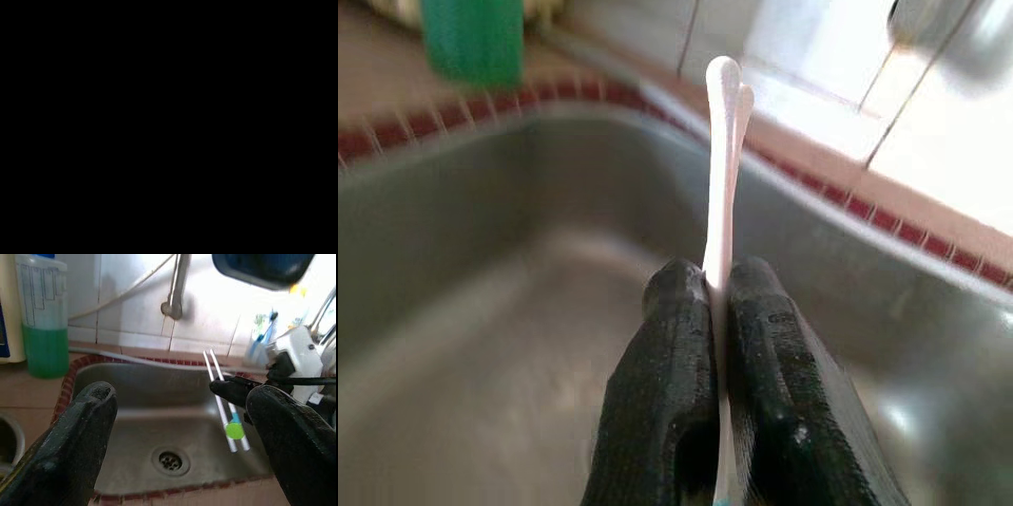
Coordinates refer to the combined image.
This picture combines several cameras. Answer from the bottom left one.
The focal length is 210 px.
The breadth of the drain @ [169, 460] is about eighty-two millimetres.
